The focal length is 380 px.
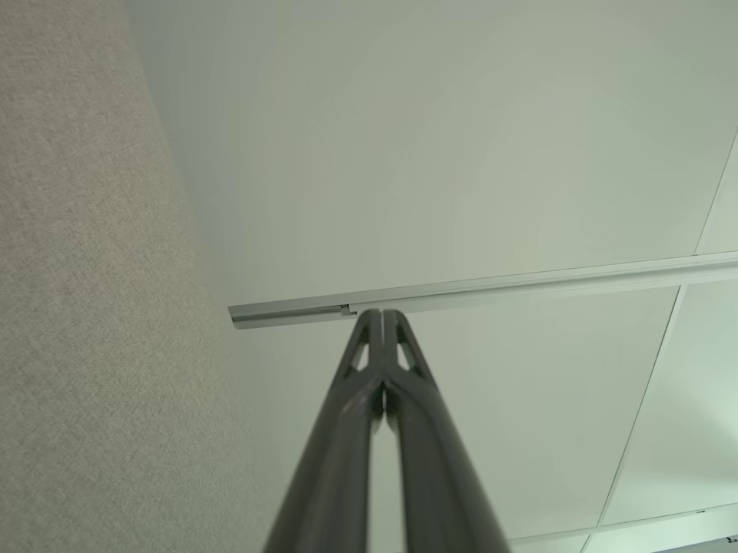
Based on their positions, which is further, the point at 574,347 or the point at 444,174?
the point at 574,347

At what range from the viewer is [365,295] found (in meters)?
0.790

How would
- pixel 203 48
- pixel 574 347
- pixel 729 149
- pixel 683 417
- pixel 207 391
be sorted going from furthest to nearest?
1. pixel 683 417
2. pixel 574 347
3. pixel 729 149
4. pixel 203 48
5. pixel 207 391

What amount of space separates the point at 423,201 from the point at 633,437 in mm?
1031

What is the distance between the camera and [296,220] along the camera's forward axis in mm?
707

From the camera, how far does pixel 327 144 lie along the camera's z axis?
2.123ft

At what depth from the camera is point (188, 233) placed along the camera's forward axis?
37.4cm

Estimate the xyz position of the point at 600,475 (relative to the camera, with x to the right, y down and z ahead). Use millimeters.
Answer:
(771, 665, 1165)

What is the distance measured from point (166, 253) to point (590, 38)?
0.687 meters

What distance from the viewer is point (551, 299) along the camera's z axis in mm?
826

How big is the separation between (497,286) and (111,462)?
73.3 cm

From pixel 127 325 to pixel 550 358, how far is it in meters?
0.914

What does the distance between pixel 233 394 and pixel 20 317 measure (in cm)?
26.5

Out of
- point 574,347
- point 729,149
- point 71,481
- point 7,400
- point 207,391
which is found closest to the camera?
point 7,400

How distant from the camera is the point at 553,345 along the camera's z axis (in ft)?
2.911

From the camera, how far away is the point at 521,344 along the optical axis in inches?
34.69

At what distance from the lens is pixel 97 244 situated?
0.236m

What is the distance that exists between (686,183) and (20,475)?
0.995m

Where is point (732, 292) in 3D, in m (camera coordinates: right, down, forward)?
(0.884, 0.037, 0.840)

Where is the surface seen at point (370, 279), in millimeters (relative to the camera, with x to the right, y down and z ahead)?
(3, 7, 774)

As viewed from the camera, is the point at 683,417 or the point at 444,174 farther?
the point at 683,417

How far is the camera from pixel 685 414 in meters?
1.047

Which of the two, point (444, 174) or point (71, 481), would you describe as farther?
point (444, 174)
